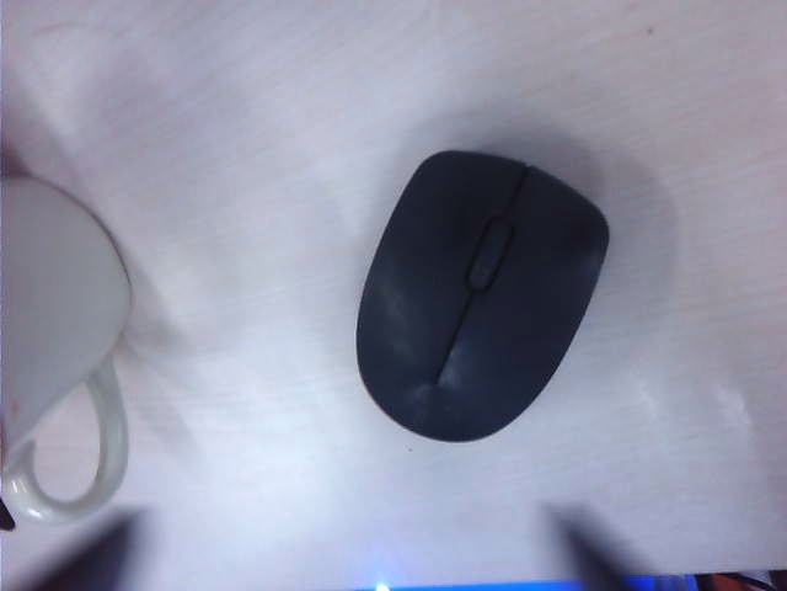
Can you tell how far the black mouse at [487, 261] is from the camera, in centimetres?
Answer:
15.1 centimetres, roughly.
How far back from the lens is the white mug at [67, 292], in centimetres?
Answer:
About 19.0 centimetres from the camera.
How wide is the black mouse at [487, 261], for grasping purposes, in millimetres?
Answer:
My estimate is 61 millimetres.
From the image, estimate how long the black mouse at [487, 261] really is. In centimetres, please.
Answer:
About 8.6 centimetres.
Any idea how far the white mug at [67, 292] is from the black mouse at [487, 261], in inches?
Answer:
Close to 5.6 inches.
